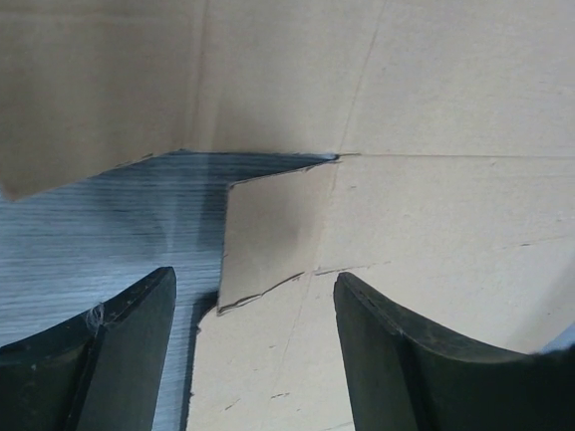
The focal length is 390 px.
Question: How far is it, along the gripper's heading, from the fingertips to the cardboard at column 438, row 93? Reply in plain English.
Answer: Roughly 0.061 metres ahead of the tips.

Question: I'm aiming for the cardboard at column 438, row 93: left or right from here? Reply in plain English.
Answer: I'd say right.

